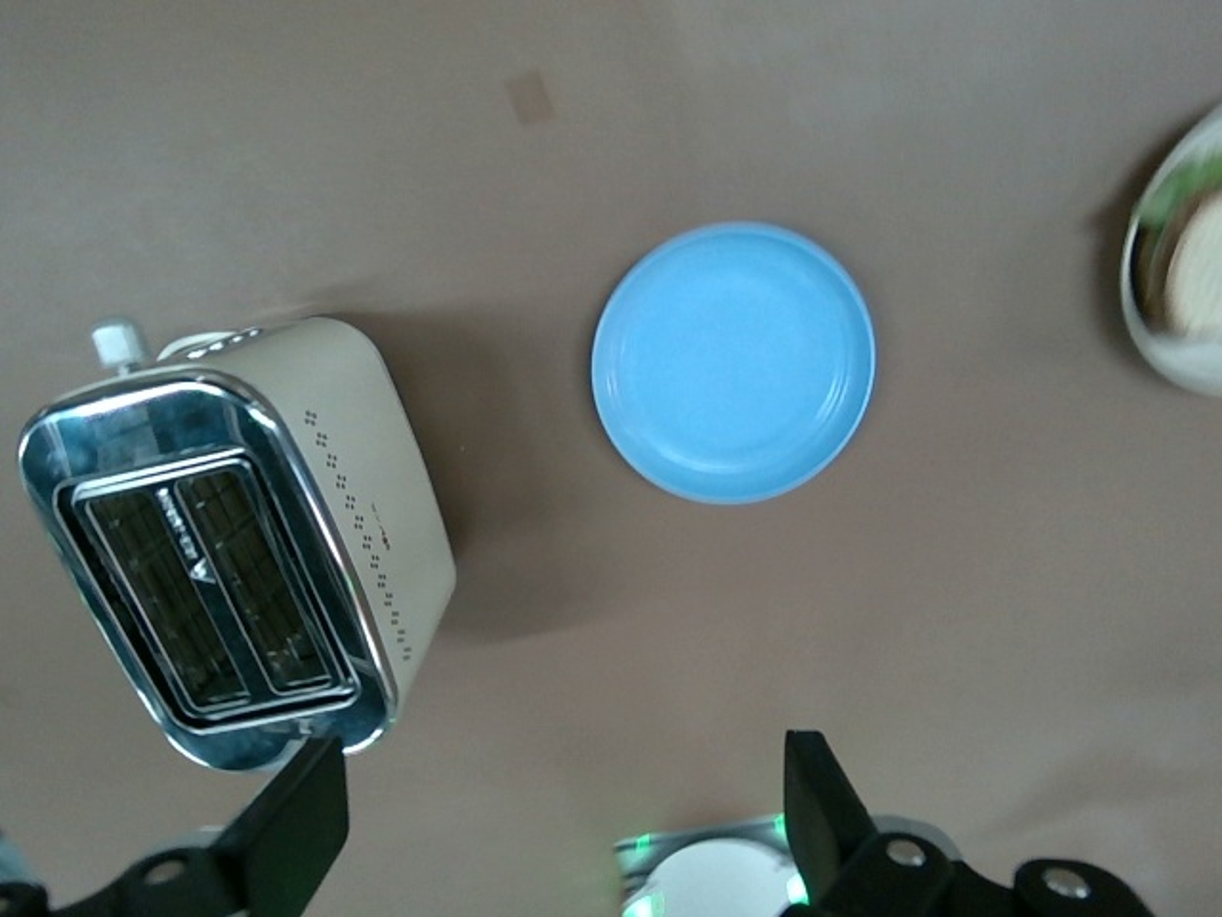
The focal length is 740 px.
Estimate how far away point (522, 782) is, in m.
0.685
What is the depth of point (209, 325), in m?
0.540
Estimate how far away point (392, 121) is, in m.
0.490
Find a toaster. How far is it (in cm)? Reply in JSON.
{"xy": [231, 491], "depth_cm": 41.0}
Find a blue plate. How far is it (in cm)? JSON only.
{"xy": [736, 339], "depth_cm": 52.9}
